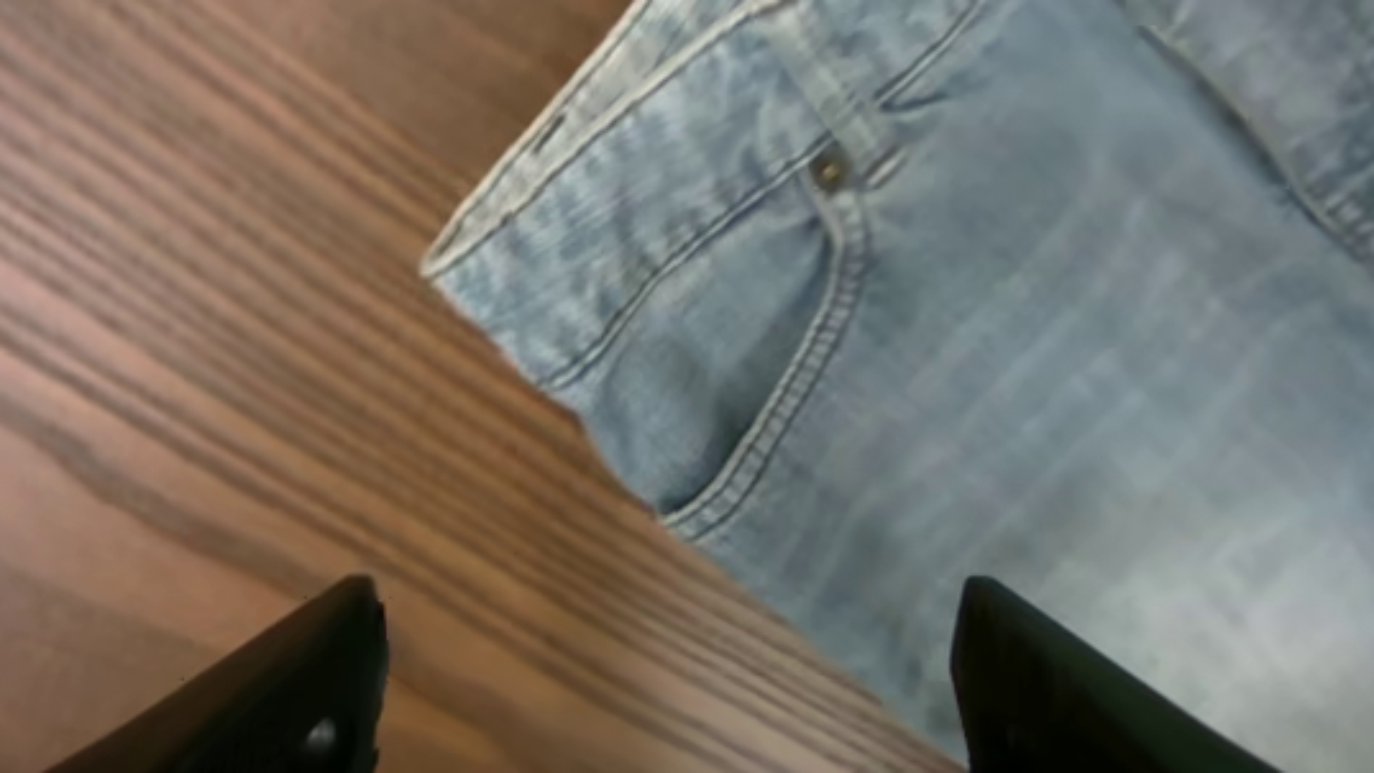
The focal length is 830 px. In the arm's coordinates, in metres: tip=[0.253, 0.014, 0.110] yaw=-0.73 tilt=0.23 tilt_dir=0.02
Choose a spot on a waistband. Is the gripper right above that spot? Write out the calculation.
Waistband: at (781, 26)
Where the gripper would land: (598, 328)
Offset right in the picture ~ 0.043 m
Offset up in the picture ~ 0.069 m
Picture right, in the arm's axes = (cos(yaw), sin(yaw)) = (cos(-0.73), sin(-0.73)) = (0.745, -0.667)
Picture up, in the arm's axes = (-sin(yaw), cos(yaw)) = (0.667, 0.745)
Move = offset right * picture right + offset up * picture up = 0.043 * (0.745, -0.667) + 0.069 * (0.667, 0.745) = (0.078, 0.023) m
Target = tip + move = (0.253, 0.014) + (0.078, 0.023) = (0.331, 0.037) m
Distance to move = sqrt(0.078**2 + 0.023**2) = 0.081 m
Lined up (within 0.02 m)? 0.081 >= 0.02, so no
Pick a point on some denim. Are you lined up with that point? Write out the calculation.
Denim: at (973, 241)
Where the gripper would land: (598, 328)
Offset right in the picture ~ 0.097 m
Offset up in the picture ~ 0.017 m
Picture right, in the arm's axes = (cos(yaw), sin(yaw)) = (cos(-0.73), sin(-0.73)) = (0.745, -0.667)
Picture up, in the arm's axes = (-sin(yaw), cos(yaw)) = (0.667, 0.745)
Move = offset right * picture right + offset up * picture up = 0.097 * (0.745, -0.667) + 0.017 * (0.667, 0.745) = (0.084, -0.052) m
Target = tip + move = (0.253, 0.014) + (0.084, -0.052) = (0.337, -0.038) m
Distance to move = sqrt(0.084**2 + (-0.052)**2) = 0.099 m
Lined up (within 0.02 m)? 0.099 >= 0.02, so no
